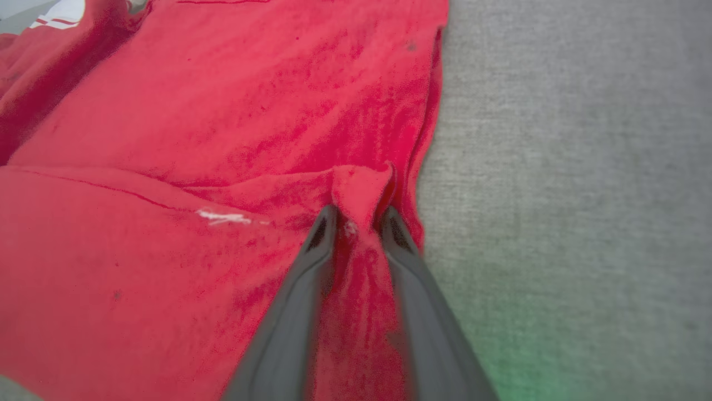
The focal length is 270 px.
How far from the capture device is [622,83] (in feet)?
0.32

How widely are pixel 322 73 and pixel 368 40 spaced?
0.03m

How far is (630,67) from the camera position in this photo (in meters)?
0.10

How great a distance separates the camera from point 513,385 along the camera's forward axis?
74 millimetres

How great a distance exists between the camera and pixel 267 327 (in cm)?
6.2

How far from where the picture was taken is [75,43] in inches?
6.43

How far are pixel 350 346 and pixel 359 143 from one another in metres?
0.07

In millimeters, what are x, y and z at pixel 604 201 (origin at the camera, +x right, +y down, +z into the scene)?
(80, 2, 84)

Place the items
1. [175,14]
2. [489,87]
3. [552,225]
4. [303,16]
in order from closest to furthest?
[552,225] → [489,87] → [303,16] → [175,14]

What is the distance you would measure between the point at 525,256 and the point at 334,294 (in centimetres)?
6.1

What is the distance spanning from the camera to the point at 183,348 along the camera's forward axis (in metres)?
0.09

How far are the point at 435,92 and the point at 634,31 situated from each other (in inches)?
3.52

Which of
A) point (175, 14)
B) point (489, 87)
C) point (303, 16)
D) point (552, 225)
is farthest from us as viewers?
point (175, 14)

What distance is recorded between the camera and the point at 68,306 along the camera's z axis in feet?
0.35

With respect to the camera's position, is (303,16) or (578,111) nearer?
(578,111)

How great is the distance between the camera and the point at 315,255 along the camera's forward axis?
78mm

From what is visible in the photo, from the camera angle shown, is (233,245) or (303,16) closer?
(233,245)

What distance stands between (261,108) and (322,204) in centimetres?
5.5

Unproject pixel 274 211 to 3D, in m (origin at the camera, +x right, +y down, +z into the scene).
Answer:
(-0.030, 0.006, 0.101)

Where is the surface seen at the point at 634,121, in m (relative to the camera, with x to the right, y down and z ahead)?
(0.099, -0.027, 0.091)

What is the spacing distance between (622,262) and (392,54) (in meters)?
0.11

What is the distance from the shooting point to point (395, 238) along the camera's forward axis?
0.09 m

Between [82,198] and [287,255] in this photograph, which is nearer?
[287,255]
